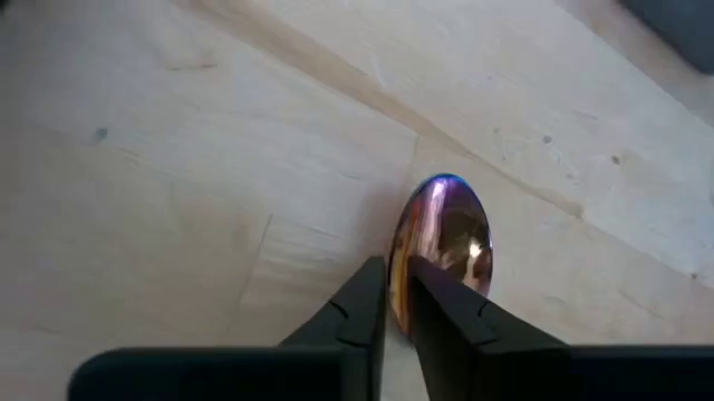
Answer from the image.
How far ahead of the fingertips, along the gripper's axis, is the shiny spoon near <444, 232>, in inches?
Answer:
0.4
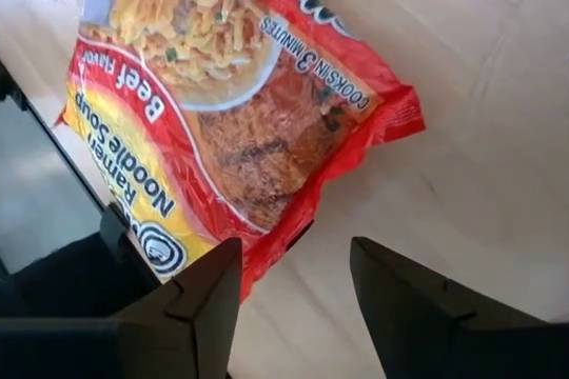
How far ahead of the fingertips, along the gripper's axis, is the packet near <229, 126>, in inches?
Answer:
1.0
